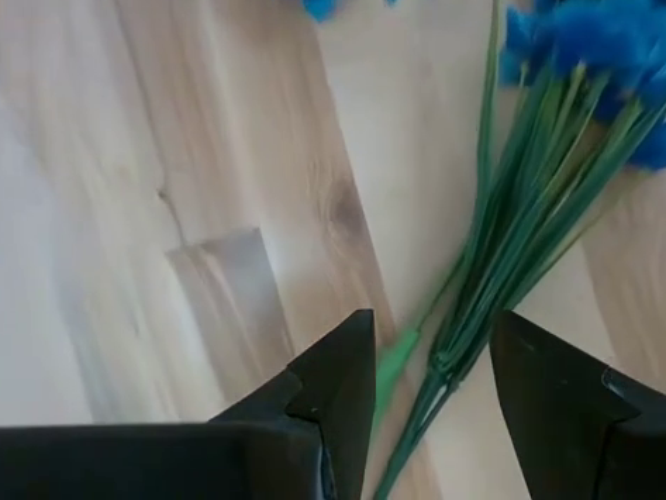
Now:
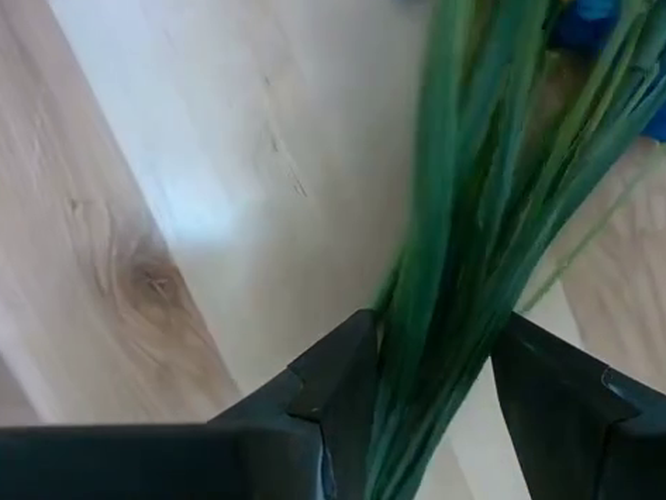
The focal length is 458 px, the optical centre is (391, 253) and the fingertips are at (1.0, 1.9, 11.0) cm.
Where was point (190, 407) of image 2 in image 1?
[354, 290]
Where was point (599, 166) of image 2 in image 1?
[594, 186]
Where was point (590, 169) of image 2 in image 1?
[588, 187]
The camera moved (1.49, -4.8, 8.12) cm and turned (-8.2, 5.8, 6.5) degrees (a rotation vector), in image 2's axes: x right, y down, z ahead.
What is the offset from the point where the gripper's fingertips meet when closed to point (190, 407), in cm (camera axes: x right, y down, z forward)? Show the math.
Same point in image 1: (354, 290)
Lens distortion: small
Corrected for the turn = (354, 290) rotated by (8.2, -5.8, -6.5) degrees = (308, 231)
Shift in y = 231 - 407 = -176 px
Pixels from centre = 231 - 253 = -22 px
Depth = (focal length * move down - pixels from centre * move ahead) / shift = (458 * (-4.8) - (-22) * 8.12) / (-176) = (-2198.4 - (-178.64)) / (-176) = -2019.76 / (-176) = 11.5 cm
Right of the camera = (x - centre x) * depth / focal length = (190 - 391) * 11.5 / 458 = -5.0 cm
Down from the camera = (y - centre y) * depth / focal length = (407 - 253) * 11.5 / 458 = 3.9 cm
From the fingertips = (right, down, depth) - fingertips = (-5.0, 3.9, 11.5) - (1.0, 1.9, 11.0) = (-6.0, 2.0, 0.5) cm
Between the fingers? no
